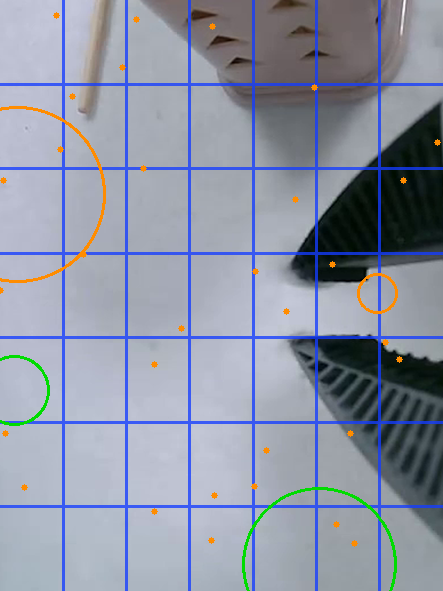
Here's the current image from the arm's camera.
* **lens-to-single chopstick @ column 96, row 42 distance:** 0.236 m.
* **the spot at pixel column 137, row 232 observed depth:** 0.227 m.
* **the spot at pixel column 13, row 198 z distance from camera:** 0.248 m.
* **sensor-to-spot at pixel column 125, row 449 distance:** 0.222 m.
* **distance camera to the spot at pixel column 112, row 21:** 0.237 m.
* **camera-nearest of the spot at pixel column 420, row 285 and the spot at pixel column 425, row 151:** The spot at pixel column 425, row 151.
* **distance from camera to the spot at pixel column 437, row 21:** 0.197 m.
